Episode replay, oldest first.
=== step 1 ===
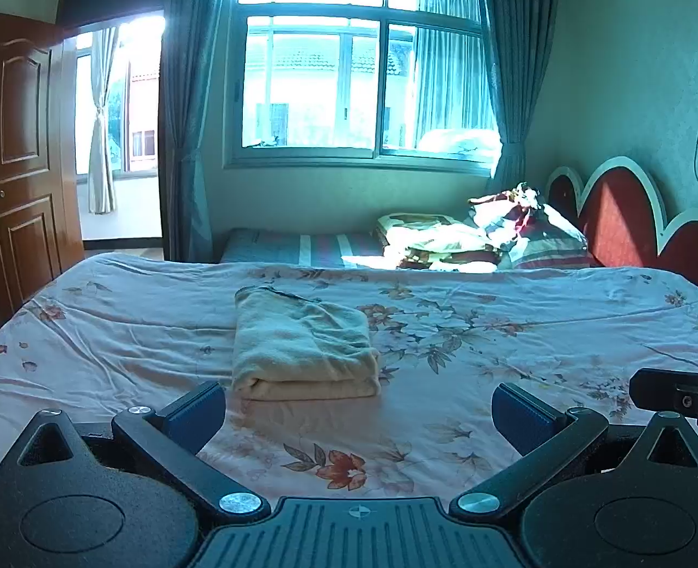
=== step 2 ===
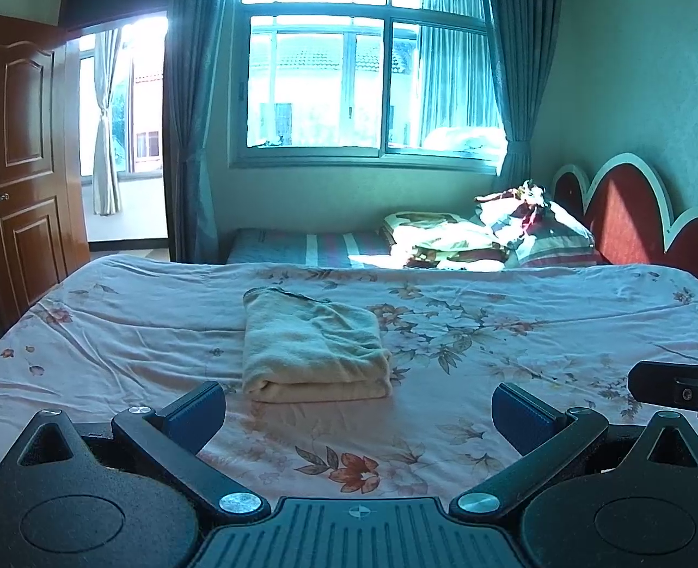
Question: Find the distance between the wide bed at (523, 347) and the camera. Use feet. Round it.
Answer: approx. 2 feet

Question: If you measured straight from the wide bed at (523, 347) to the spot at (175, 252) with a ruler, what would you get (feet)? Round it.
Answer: approx. 7 feet

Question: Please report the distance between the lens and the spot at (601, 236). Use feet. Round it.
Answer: approx. 6 feet

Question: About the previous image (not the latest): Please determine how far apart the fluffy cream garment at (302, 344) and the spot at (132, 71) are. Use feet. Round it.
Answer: approx. 13 feet

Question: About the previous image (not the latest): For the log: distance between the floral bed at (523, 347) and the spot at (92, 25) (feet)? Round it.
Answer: approx. 9 feet

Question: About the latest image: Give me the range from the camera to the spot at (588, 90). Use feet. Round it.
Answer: approx. 6 feet

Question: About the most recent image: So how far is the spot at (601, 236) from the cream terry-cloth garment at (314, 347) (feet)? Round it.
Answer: approx. 7 feet

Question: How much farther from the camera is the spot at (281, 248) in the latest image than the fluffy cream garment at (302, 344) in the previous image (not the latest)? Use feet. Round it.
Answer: 5 feet

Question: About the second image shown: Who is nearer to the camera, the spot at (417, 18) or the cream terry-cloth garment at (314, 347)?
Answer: the cream terry-cloth garment at (314, 347)

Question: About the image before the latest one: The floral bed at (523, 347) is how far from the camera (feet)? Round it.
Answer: approx. 2 feet

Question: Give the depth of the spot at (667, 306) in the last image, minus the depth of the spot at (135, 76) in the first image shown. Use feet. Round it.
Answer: -8 feet

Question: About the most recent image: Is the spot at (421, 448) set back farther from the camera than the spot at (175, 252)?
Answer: no

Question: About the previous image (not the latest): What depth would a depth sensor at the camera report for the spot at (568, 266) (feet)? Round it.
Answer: approx. 6 feet

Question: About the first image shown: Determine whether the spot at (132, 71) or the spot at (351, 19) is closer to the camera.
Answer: the spot at (351, 19)

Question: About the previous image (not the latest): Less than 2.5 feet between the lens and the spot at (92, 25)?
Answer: no

